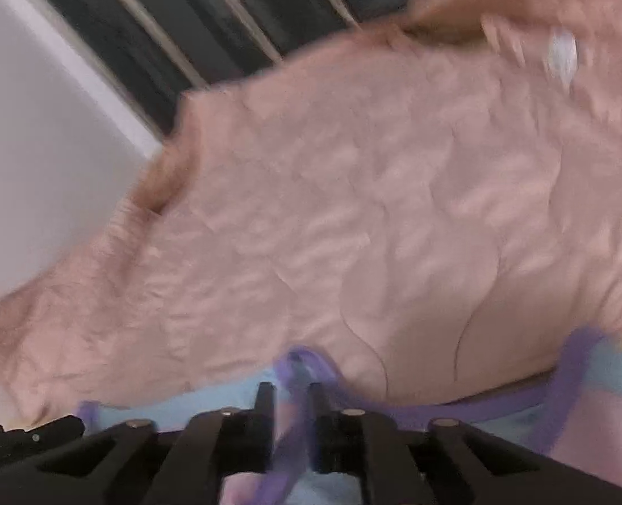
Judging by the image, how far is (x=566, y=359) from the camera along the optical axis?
128 mm

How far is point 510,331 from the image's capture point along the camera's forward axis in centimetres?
17.6

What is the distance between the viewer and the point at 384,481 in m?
0.063

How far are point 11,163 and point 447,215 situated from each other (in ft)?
2.109

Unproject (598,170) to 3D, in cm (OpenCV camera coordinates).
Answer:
(17.9, -5.5, 21.5)

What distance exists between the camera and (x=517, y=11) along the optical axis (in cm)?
37.5

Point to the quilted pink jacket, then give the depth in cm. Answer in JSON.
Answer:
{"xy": [375, 223], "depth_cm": 29.1}

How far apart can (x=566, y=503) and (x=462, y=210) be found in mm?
222

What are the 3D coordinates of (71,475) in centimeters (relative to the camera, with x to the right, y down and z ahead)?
(-4.5, 4.2, 6.2)

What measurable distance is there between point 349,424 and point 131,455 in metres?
0.051

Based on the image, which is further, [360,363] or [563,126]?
[563,126]

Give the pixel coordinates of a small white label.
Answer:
[562, 55]

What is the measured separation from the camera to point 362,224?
0.973 ft

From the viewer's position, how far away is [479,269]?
212 millimetres

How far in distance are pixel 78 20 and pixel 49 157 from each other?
348mm

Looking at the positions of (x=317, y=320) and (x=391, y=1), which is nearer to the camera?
(x=317, y=320)

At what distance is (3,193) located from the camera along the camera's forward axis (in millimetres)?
520

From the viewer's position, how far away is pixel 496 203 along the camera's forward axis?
0.808ft
